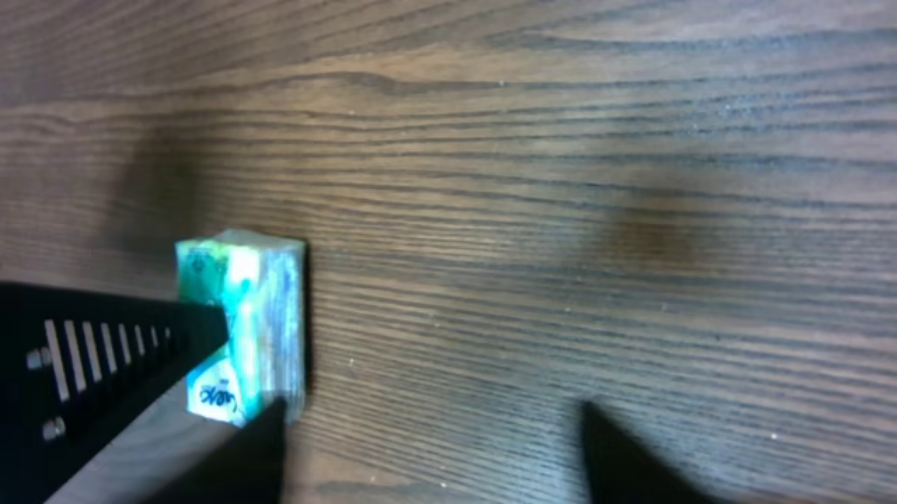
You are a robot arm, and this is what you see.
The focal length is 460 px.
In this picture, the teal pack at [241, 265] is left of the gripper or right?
left
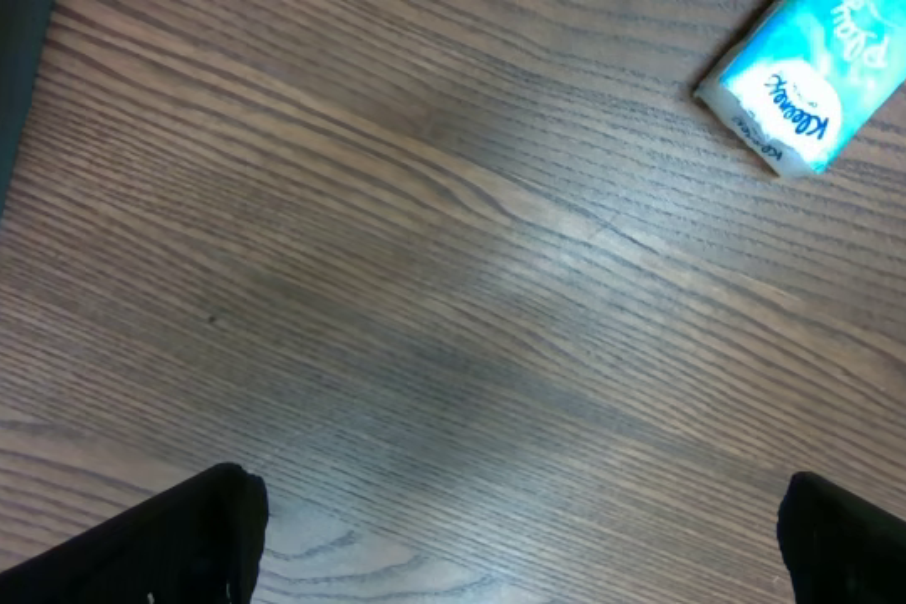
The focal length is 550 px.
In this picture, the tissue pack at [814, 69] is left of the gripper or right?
right
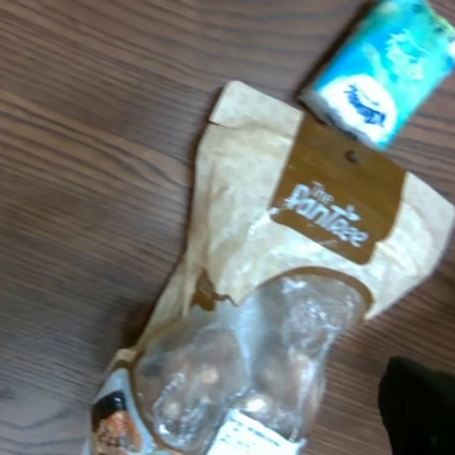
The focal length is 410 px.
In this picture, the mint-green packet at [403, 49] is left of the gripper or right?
right
